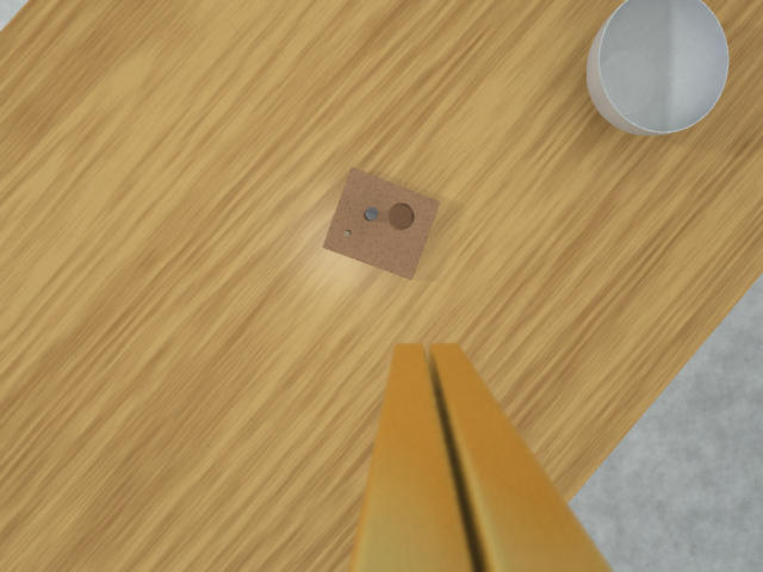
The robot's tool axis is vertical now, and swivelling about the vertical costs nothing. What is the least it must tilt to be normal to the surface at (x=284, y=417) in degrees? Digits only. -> 0
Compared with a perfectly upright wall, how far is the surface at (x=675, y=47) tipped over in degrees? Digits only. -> 42
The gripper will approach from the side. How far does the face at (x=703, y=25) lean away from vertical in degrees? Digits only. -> 7
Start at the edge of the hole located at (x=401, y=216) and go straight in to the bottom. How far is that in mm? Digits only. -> 9
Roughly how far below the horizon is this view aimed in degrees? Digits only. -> 82
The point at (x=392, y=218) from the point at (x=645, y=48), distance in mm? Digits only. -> 260
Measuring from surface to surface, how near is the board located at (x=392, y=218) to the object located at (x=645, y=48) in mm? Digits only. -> 144
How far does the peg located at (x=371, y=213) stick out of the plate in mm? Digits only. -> 14
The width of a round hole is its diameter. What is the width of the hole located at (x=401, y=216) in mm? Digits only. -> 22
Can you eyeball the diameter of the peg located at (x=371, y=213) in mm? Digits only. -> 10
